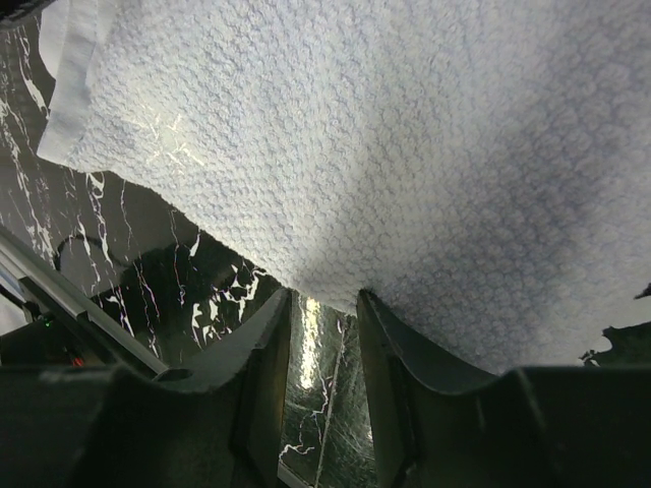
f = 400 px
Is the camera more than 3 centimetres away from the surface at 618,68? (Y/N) Y
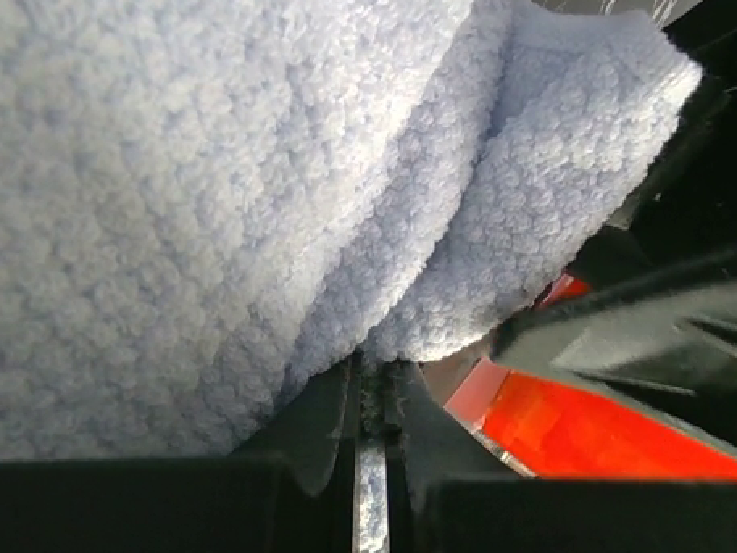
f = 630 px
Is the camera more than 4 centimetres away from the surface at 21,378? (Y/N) Y
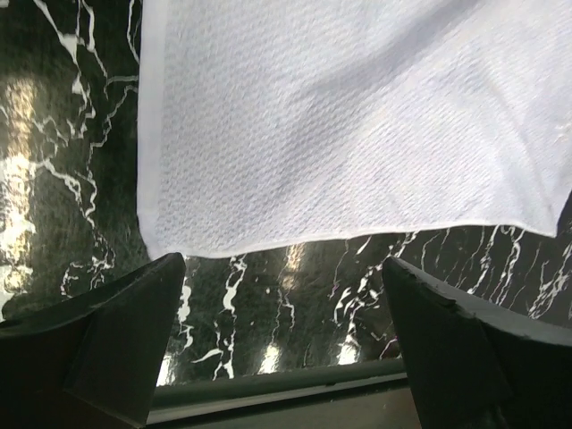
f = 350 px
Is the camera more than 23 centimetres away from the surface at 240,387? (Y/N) Y
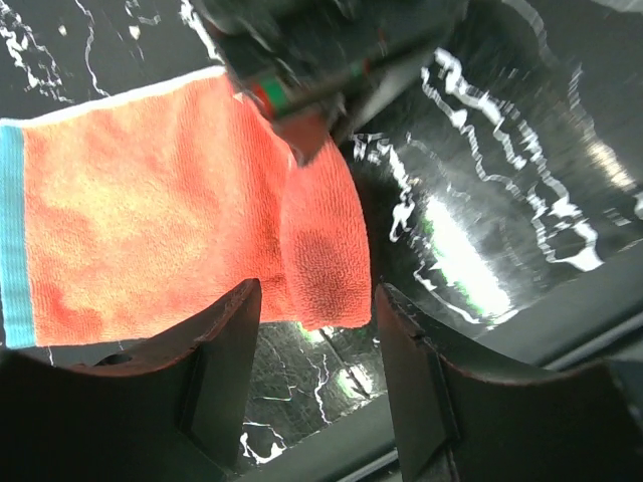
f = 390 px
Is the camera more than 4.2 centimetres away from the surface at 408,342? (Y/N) Y
